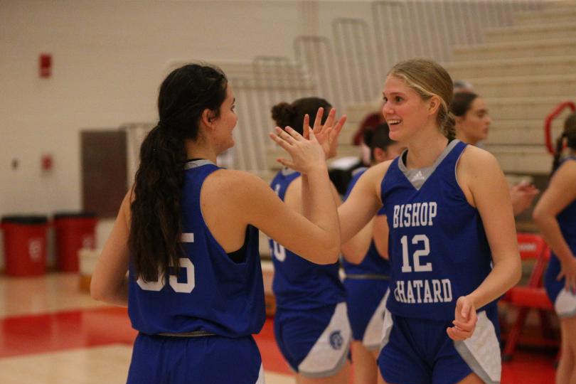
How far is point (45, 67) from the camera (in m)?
24.406
